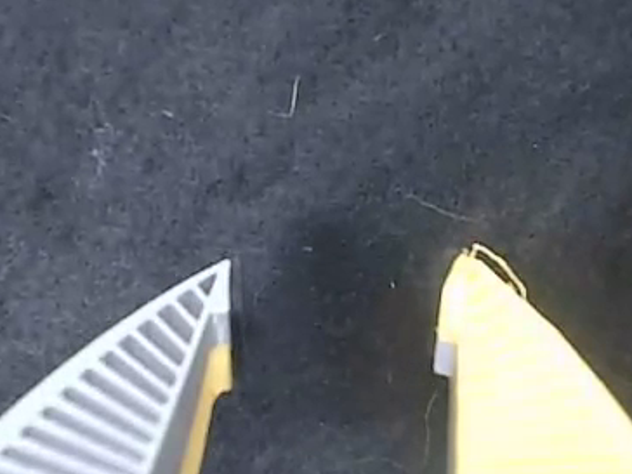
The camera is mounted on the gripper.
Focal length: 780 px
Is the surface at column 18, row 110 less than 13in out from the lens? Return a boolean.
true
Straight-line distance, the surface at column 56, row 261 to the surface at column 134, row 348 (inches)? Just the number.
1.8
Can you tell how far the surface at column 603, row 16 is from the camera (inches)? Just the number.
5.4
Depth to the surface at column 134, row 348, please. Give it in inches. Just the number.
4.2
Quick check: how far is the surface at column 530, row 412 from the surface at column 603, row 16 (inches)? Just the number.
3.0
